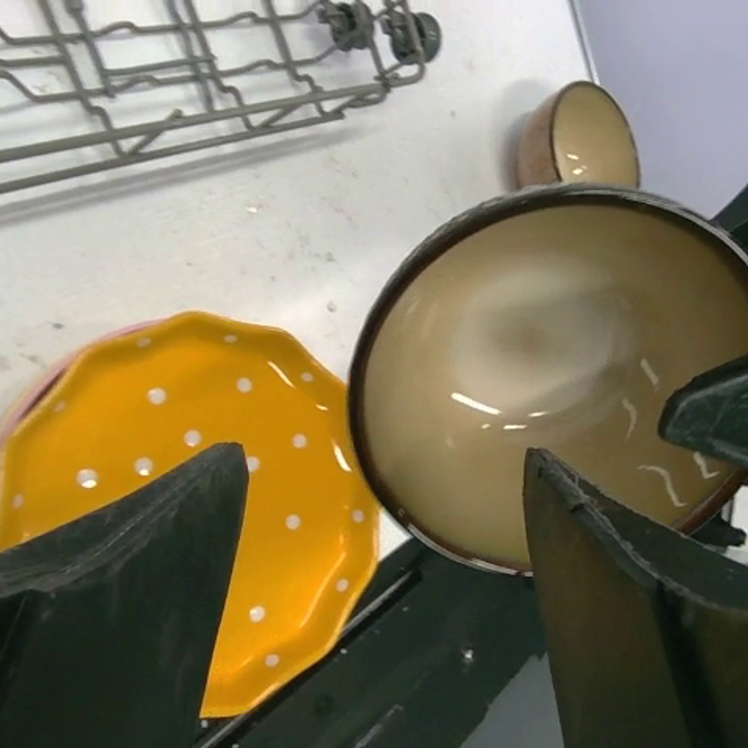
Question: How far does the scalloped orange dotted plate located at x=204, y=381 sit to either side of the jaws (centimetres)?
Answer: 9.8cm left.

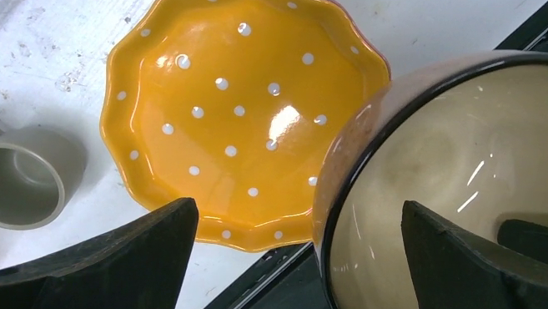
Question: How far does the bowl located at x=493, y=138 sit to either side of the jaws (centimetres)?
Answer: 8.9cm right.

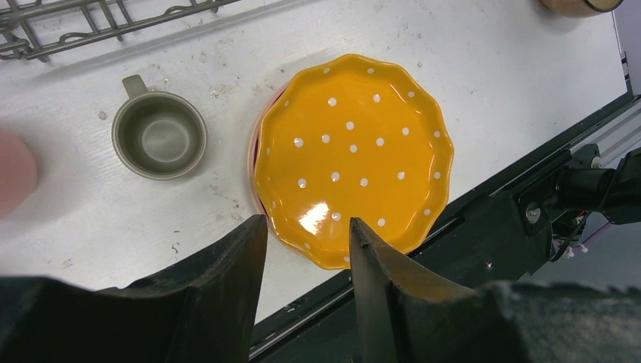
Question: How far does the grey-green cup sit to either side of the jaws (centimetres)?
Answer: 13.6cm left.

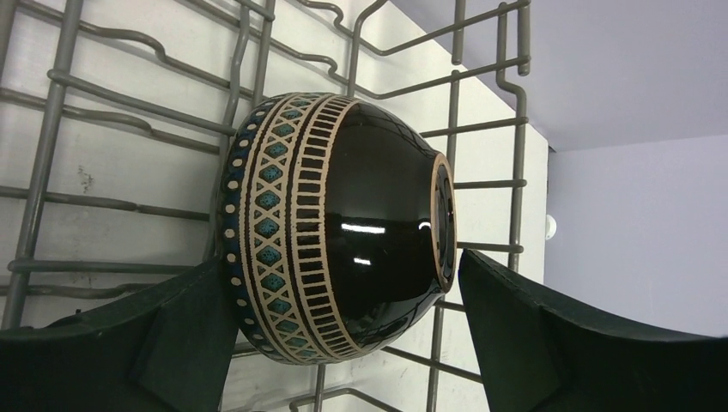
Question: How far does the dish rack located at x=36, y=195 sit to either side of the jaws (centimetres)?
Answer: 9.7cm left.

